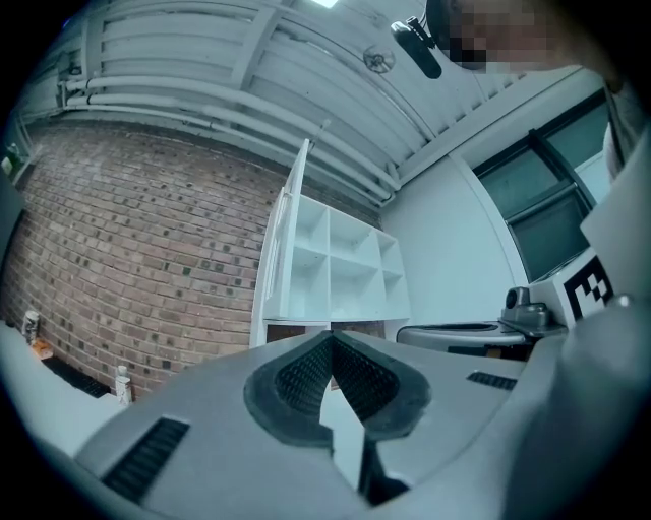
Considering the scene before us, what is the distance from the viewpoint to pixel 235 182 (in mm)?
907

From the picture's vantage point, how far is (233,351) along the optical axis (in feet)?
1.988

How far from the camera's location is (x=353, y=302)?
3.422 feet

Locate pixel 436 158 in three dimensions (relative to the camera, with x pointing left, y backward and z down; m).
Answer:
(-1.122, -1.221, -1.027)

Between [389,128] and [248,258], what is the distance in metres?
1.684

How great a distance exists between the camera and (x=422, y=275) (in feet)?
4.095

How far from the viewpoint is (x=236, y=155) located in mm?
975

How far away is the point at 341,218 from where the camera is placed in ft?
3.200

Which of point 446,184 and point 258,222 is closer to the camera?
point 258,222

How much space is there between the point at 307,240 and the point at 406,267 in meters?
1.011

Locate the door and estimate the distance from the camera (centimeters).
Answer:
(289, 234), 33.5 centimeters

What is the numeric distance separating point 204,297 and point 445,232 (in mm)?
1747

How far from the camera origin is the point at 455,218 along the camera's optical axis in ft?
3.523

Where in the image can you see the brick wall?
(132, 264)

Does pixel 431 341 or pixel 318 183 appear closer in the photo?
pixel 431 341

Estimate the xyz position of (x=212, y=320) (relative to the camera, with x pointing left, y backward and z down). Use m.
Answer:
(0.553, -0.604, 0.298)

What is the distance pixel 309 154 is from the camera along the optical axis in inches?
44.41

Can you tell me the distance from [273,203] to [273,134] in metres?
0.540

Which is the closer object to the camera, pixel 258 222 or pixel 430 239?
pixel 258 222
